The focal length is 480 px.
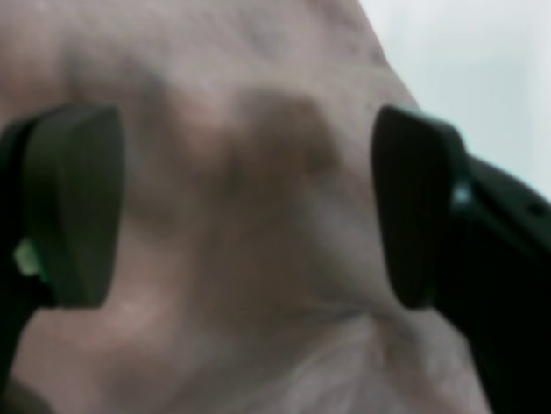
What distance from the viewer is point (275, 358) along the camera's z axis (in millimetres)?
137

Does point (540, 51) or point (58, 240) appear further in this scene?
point (540, 51)

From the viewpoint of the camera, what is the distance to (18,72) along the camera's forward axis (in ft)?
0.420

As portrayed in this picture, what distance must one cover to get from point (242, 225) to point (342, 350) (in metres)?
0.044

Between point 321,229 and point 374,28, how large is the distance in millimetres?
81

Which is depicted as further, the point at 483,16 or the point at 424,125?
the point at 483,16

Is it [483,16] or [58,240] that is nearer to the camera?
[58,240]

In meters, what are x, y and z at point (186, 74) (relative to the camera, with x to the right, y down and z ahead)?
(-0.025, -0.036, 0.127)

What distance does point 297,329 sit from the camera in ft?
0.454

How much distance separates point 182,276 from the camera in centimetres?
13.7

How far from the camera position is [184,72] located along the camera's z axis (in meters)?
0.128

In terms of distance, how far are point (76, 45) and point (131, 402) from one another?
0.100 m

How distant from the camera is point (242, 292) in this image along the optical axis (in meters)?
0.139

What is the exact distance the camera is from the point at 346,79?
138 mm

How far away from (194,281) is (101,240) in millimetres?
46

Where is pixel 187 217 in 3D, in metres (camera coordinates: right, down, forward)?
(-0.025, 0.003, 0.136)

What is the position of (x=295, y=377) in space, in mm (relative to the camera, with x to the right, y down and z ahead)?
(5, 46, 136)

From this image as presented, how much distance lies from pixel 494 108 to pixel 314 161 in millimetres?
80

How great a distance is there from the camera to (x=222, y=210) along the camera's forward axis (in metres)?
0.136

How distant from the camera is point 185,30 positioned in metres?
0.132

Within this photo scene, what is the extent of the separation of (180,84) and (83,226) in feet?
0.181
